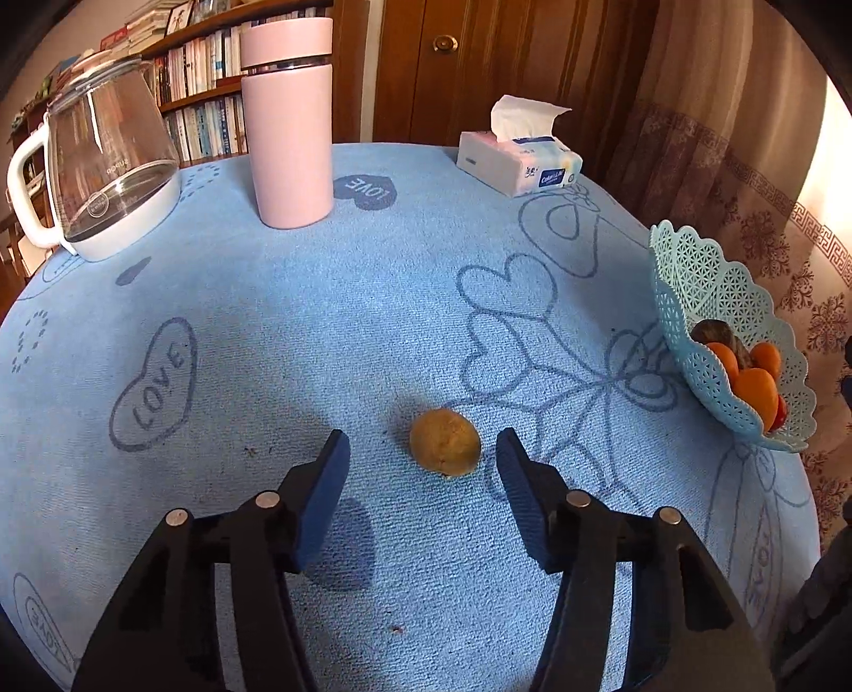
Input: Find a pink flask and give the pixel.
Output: (291,122)
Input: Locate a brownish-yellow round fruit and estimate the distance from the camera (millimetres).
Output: (444,443), 116 millimetres
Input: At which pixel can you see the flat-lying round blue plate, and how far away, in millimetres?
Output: not in this picture
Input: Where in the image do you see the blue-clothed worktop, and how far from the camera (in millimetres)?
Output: (267,329), 161 millimetres
